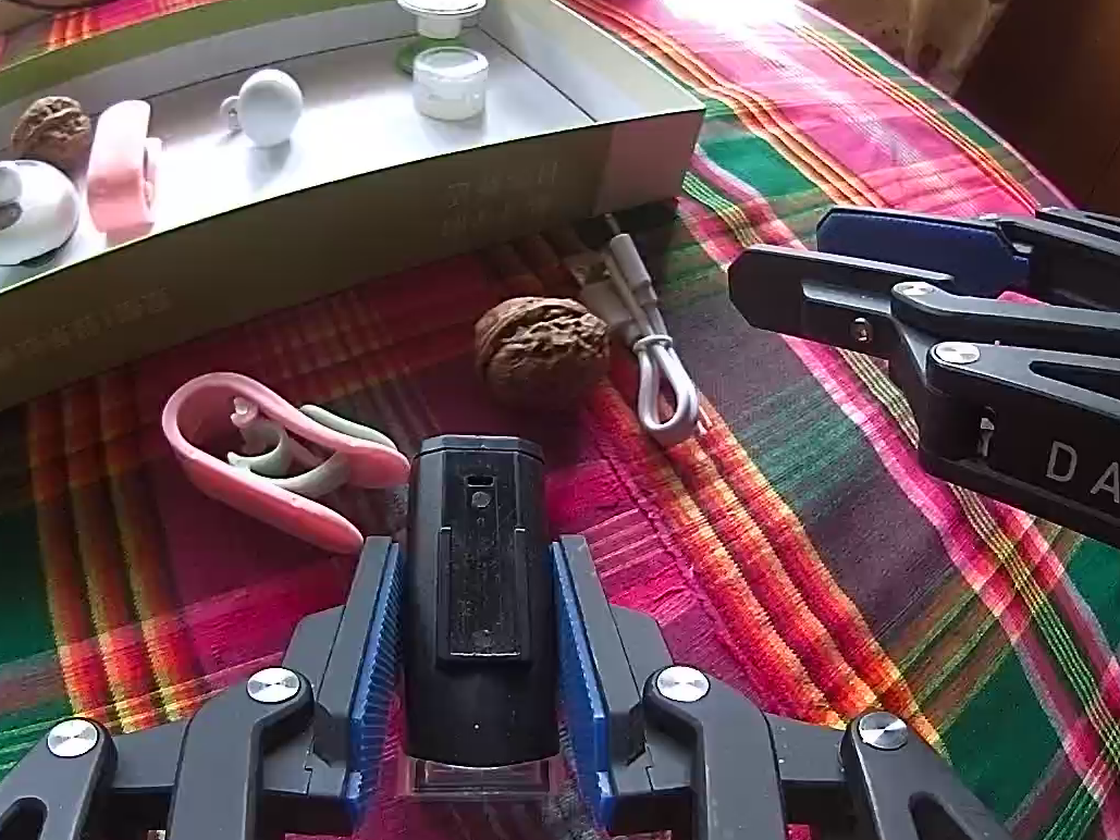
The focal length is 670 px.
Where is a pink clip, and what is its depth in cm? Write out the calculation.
Pixel: (214, 405)
Edges: (254, 517), (301, 408)
Size in the image = sqrt((301 - 254)^2 + (517 - 408)^2) = 119 px
True size ≈ 2.3 cm
Depth = focal length * true size / size in the image = 670 * 2.3 / 119 = 12.9 cm
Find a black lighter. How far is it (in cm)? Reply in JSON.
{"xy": [481, 610], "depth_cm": 10.4}
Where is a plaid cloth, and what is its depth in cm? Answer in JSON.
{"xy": [22, 581], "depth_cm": 11.9}
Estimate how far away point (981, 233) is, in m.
0.122
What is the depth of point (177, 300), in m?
0.147
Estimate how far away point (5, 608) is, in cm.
11.4
